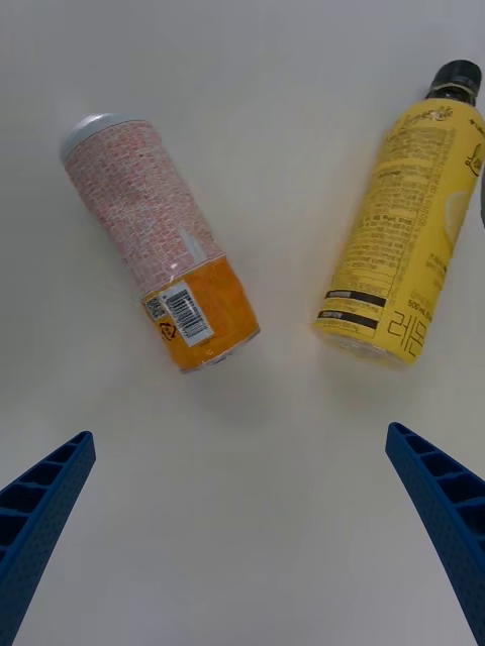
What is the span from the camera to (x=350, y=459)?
275mm

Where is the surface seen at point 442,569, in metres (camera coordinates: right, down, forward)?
(0.151, 0.185, 0.295)

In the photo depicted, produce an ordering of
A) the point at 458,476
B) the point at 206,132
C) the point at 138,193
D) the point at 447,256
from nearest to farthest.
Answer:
the point at 458,476 < the point at 138,193 < the point at 447,256 < the point at 206,132

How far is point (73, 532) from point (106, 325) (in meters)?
0.120

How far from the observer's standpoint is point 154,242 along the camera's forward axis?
0.191 metres

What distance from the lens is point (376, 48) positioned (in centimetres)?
28.9

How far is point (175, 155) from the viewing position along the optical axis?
246 mm

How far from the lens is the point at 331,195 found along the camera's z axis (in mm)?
276

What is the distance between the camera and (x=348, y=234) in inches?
10.95

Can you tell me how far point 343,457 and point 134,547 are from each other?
0.145m

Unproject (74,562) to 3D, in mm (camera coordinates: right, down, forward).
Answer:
(-96, 137, 225)

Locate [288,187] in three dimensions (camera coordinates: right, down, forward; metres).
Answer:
(0.032, -0.092, 0.267)

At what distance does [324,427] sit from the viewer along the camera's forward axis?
0.270 meters

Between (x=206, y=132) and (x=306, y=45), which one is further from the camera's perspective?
(x=306, y=45)

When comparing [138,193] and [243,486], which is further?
[243,486]

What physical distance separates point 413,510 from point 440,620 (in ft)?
0.286

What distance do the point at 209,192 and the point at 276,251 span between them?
0.057m

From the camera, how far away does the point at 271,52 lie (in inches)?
10.44

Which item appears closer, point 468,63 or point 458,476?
point 458,476

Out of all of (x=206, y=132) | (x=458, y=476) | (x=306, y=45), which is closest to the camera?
(x=458, y=476)

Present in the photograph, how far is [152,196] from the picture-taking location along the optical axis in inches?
7.49

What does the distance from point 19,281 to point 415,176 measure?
233mm

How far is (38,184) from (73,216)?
25 mm
